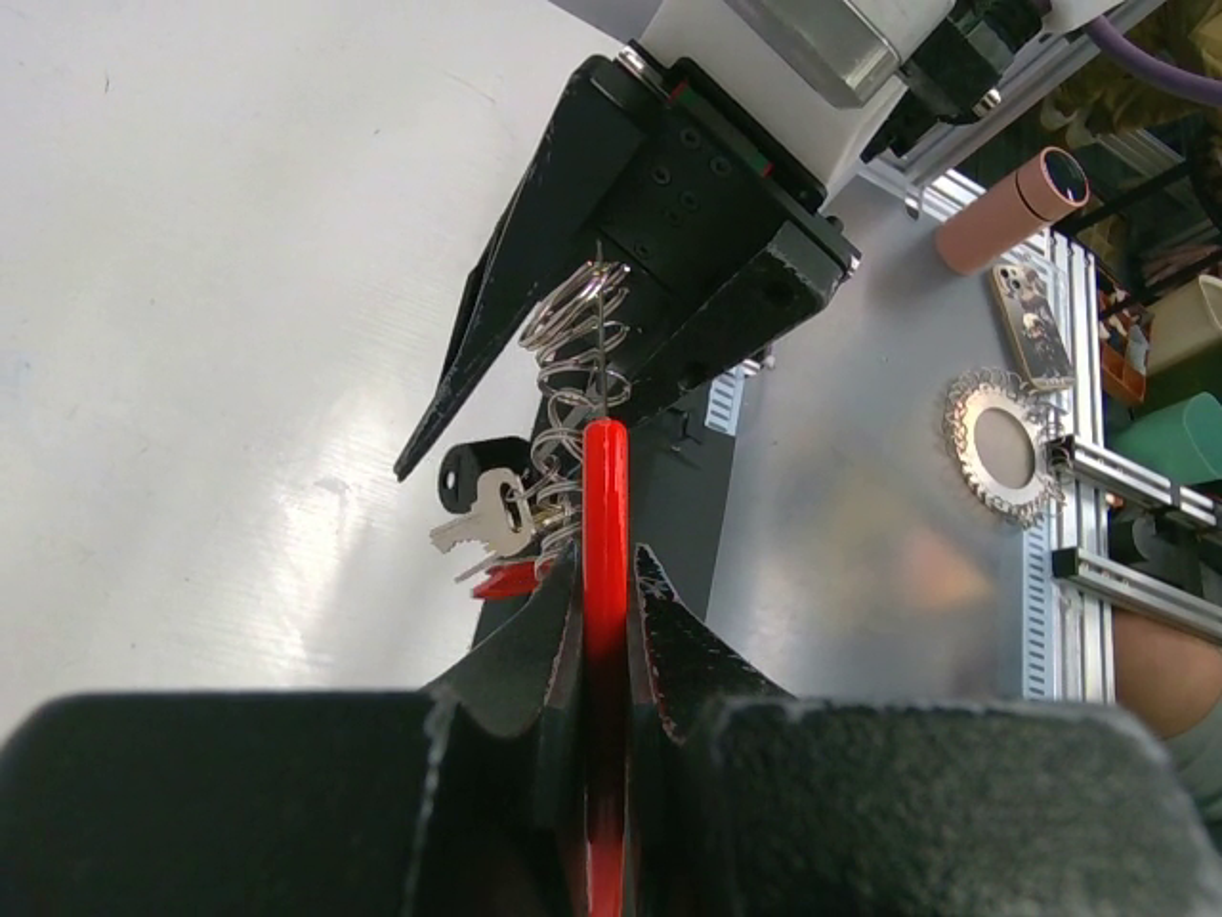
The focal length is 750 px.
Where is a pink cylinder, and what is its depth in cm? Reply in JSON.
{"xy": [1012, 205], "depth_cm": 73.0}
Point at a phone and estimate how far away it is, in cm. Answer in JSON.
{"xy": [1037, 321], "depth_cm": 83.1}
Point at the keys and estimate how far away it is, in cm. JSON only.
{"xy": [485, 516], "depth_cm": 22.8}
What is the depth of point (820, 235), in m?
0.183
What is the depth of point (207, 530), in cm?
44.6
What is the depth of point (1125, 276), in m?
2.409
